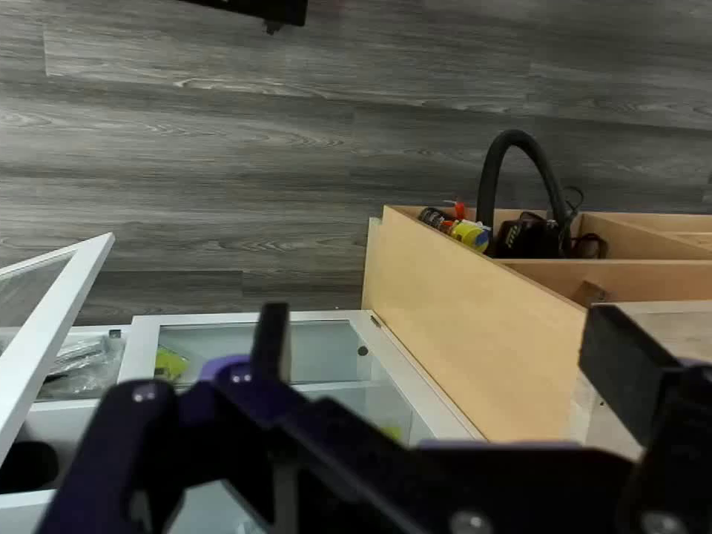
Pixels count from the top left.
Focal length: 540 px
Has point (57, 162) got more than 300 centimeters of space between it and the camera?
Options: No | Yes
No
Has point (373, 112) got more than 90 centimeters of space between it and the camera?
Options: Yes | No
Yes
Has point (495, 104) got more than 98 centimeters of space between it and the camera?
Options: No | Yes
Yes
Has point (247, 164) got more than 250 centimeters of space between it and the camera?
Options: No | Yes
No
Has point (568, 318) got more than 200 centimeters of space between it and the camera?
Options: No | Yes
No
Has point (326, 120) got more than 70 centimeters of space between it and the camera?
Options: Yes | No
Yes
